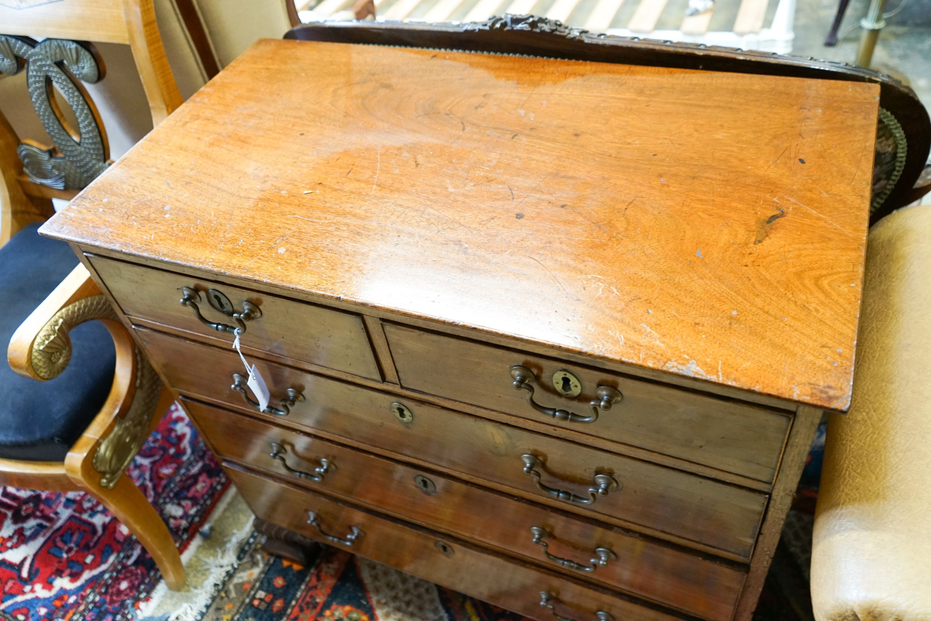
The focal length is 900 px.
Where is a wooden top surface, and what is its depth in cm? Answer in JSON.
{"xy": [522, 202], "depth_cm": 97.7}
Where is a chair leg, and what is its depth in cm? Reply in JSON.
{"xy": [142, 526], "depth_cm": 143.5}
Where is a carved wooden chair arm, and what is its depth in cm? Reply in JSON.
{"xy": [126, 389], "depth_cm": 134.1}
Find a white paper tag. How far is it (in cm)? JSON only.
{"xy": [253, 377], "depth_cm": 109.4}
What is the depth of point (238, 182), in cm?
104.8
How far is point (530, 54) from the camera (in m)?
1.20
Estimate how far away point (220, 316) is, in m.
1.06
